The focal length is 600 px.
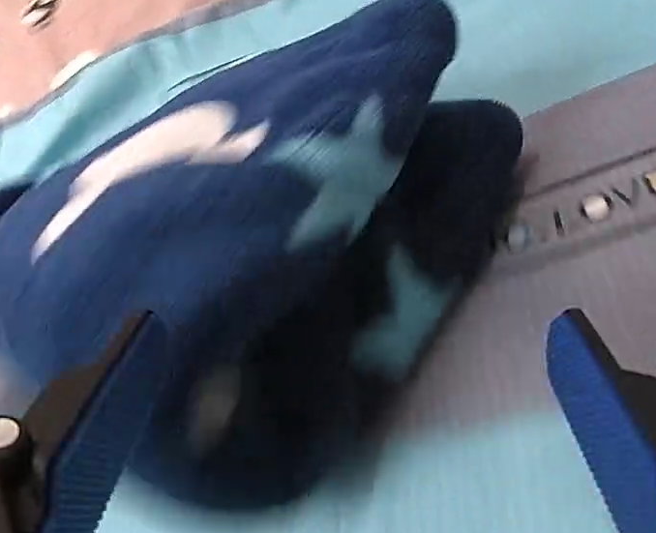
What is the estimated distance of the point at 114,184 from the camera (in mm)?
199

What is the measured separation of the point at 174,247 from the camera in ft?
0.555

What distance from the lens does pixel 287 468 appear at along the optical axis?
7.19 inches

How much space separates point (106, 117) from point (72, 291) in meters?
0.397

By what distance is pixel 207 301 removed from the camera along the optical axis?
158 mm

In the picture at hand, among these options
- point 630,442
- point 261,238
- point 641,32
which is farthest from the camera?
point 641,32

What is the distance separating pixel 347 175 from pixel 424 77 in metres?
0.049

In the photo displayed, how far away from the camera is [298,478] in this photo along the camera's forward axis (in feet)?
0.615

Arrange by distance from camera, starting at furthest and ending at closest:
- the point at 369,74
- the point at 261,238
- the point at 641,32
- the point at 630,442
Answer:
the point at 641,32
the point at 369,74
the point at 261,238
the point at 630,442

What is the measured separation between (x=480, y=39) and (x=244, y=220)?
28.2 centimetres

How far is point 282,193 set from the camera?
0.172 m

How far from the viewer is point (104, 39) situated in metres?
0.542

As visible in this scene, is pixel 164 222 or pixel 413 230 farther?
pixel 413 230

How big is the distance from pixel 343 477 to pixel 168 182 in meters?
0.112

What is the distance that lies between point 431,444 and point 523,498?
0.119 ft

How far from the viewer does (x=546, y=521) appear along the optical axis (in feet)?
0.512

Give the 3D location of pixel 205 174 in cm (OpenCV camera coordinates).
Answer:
(-3.8, -2.7, 17.9)

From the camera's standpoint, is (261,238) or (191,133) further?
(191,133)

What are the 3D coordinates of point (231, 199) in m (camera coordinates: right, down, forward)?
(-0.028, -0.019, 0.171)

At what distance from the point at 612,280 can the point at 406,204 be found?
0.077 meters

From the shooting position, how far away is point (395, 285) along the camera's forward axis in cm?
19.6

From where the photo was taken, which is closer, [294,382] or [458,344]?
[294,382]

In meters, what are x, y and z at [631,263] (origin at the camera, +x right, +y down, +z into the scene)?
(0.102, 0.002, 0.186)
